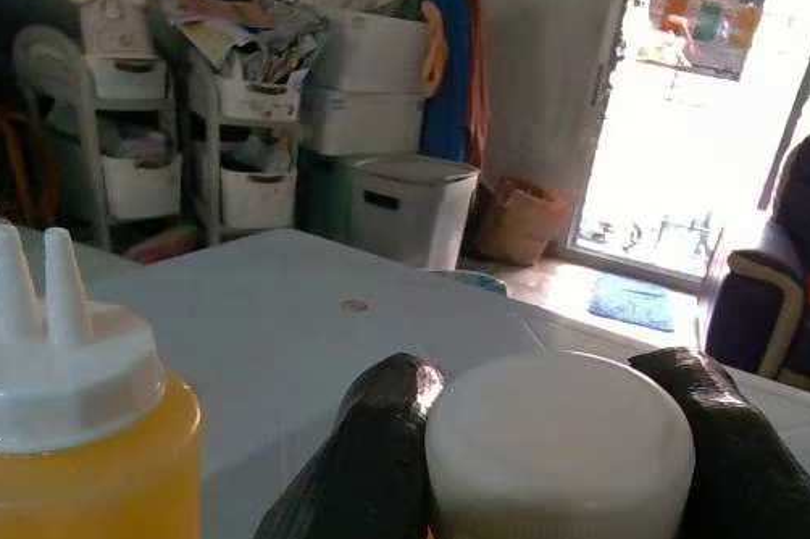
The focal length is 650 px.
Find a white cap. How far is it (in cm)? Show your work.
Location: (63, 371)
Edges: (64, 231), (64, 447)
Span in pixels = 447 - 231 = 216 px
Real span: about 3.9 cm
Depth = focal length * real span / span in pixels = 650 * 3.9 / 216 = 11.7 cm
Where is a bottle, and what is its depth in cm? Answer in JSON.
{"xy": [81, 431], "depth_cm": 11.8}
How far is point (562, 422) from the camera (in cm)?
6.7
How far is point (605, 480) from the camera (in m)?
0.06
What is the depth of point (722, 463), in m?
0.07
